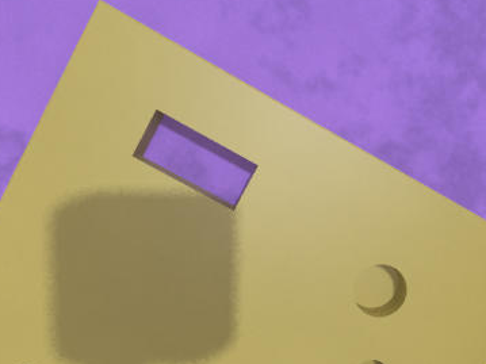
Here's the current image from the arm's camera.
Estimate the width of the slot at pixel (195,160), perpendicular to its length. 15 mm
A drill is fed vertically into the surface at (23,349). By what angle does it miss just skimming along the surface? 90 deg
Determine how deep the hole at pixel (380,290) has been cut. 9 mm
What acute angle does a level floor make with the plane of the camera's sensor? 3 deg
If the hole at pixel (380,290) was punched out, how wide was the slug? 16 mm
